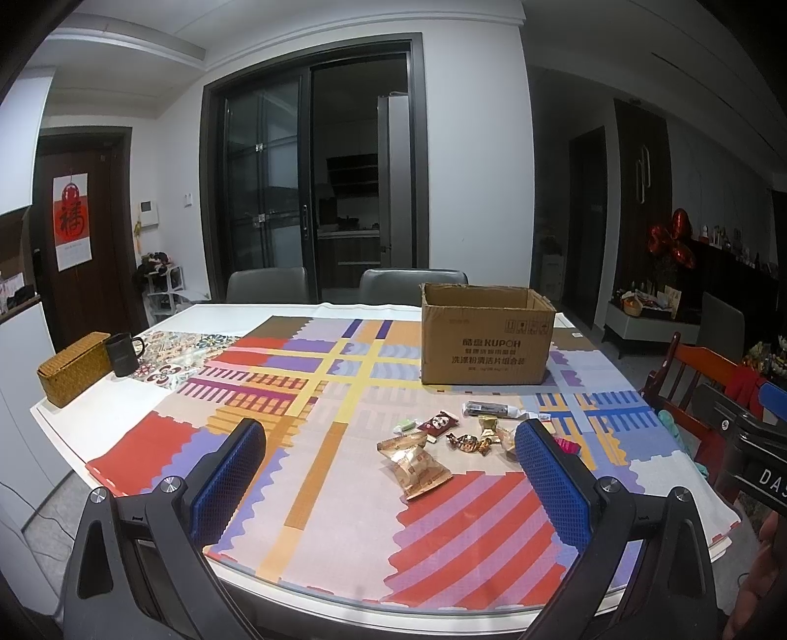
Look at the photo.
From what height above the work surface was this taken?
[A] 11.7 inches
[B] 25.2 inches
[A] 11.7 inches

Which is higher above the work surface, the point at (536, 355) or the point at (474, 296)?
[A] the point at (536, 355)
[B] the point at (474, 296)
[B] the point at (474, 296)

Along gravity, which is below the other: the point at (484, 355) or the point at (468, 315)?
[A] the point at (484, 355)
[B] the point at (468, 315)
[A] the point at (484, 355)

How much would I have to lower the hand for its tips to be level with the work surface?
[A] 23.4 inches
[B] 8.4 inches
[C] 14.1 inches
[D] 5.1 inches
[B] 8.4 inches

